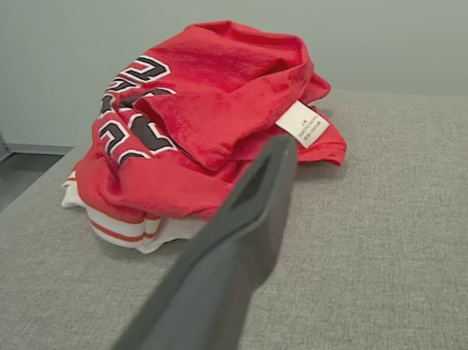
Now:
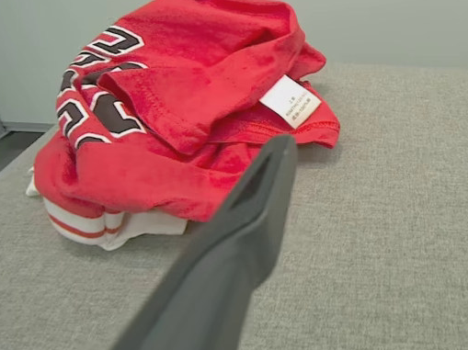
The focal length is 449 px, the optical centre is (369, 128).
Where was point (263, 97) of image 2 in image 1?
[278, 120]
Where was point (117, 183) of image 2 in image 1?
[159, 192]
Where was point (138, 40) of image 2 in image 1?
[165, 69]
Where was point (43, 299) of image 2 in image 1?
[88, 296]
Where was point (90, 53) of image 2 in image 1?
[123, 80]
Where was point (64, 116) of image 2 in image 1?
[106, 135]
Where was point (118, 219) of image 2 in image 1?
[155, 225]
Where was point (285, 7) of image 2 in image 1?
[297, 41]
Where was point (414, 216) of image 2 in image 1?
[413, 224]
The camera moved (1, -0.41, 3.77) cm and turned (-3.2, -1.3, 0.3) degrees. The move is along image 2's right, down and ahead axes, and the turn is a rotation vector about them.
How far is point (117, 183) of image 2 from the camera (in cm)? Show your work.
Same point in image 1: (159, 192)
Lens distortion: small
Corrected for the turn = (159, 192) rotated by (3.2, 1.3, -0.3) degrees = (173, 167)
Parallax in x = 173 - 117 = 56 px
Pixels from centre = 173 - 369 = -196 px
Depth = (focal length × move right - pixels from centre × move ahead) / parallax = (449 × 1 - (-196) × 3.77) / 56 = (449 - (-738.92)) / 56 = 1187.92 / 56 = 21.2 cm
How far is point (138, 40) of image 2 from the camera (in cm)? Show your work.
Same point in image 1: (165, 69)
Lens distortion: small
Corrected for the turn = (165, 69) rotated by (3.2, 1.3, -0.3) degrees = (175, 45)
Parallax in x = 175 - 138 = 37 px
Pixels from centre = 175 - 369 = -194 px
Depth = (focal length × move right - pixels from centre × move ahead) / parallax = (449 × 1 - (-194) × 3.77) / 37 = (449 - (-731.38)) / 37 = 1180.38 / 37 = 31.9 cm
